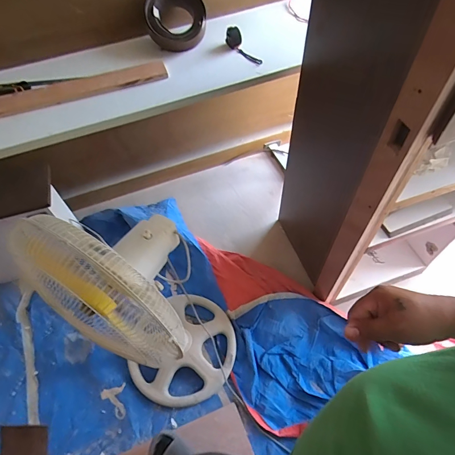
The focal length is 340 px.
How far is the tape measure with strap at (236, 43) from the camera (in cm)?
109.8
